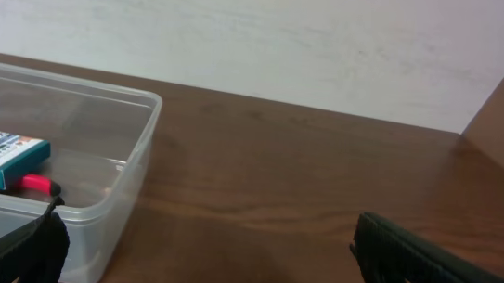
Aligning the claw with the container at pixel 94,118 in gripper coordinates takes 0.14m left and 0.07m down.
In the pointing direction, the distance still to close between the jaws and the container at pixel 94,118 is 0.25m.
